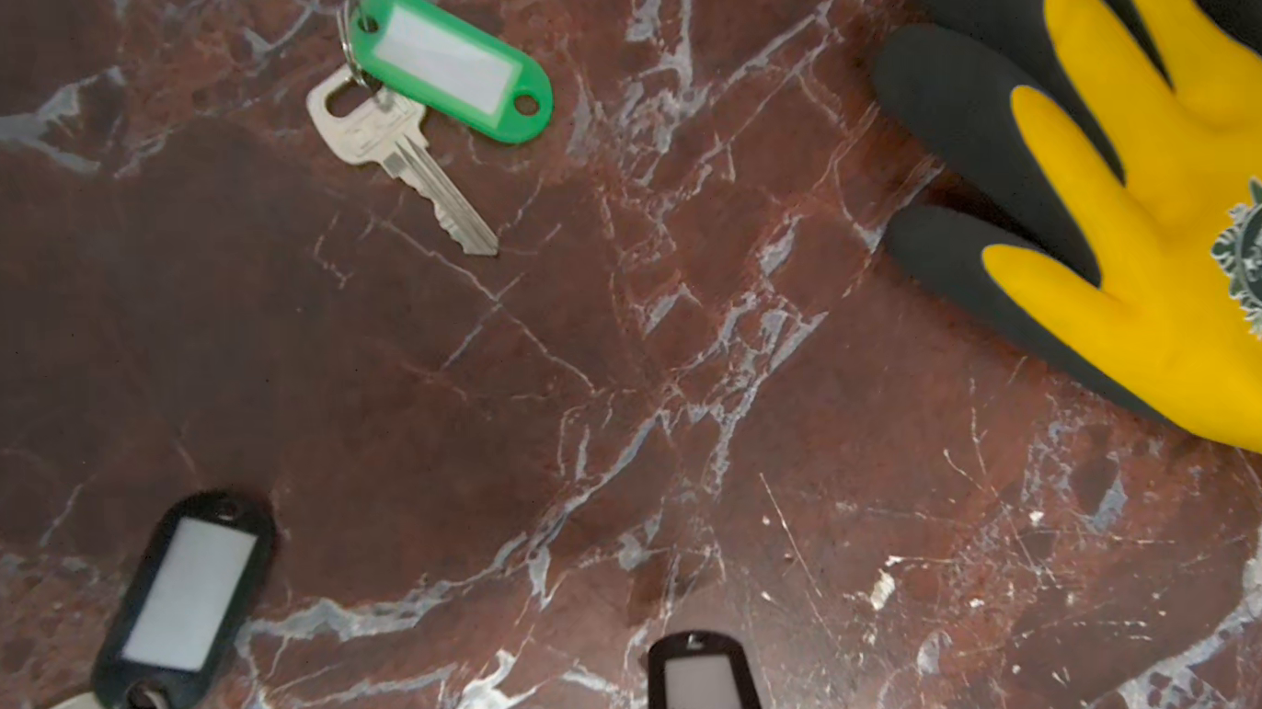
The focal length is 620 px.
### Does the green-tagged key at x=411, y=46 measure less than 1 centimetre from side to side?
no

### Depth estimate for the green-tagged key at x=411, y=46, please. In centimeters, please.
It's about 14.9 centimetres away.

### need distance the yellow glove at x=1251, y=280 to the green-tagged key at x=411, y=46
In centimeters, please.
~22.5 centimetres

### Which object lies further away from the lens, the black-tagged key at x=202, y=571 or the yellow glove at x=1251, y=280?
Farther: the yellow glove

